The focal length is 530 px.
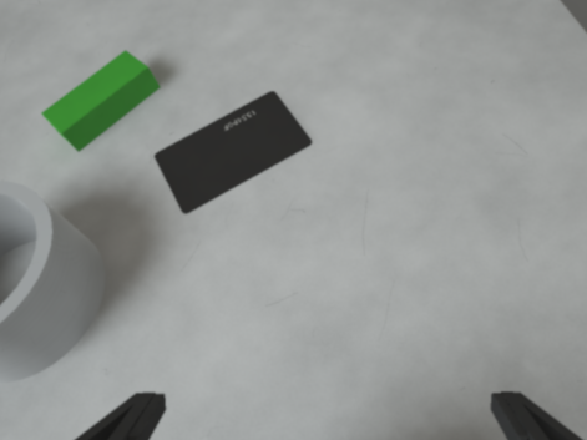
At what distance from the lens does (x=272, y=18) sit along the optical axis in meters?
0.383

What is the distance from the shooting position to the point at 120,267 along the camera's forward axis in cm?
30.1

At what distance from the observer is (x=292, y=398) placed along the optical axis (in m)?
0.242

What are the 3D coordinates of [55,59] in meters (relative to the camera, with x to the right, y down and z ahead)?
(-0.174, -0.118, 0.410)

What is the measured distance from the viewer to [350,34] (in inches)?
14.07

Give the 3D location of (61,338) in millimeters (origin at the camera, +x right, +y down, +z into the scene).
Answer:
(-114, 59, 272)

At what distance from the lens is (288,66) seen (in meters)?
0.354

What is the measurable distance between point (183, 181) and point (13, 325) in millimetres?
119

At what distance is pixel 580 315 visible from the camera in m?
0.231

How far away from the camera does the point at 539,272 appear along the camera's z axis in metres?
0.246

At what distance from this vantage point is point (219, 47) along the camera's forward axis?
1.240 ft

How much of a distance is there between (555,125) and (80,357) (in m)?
0.279
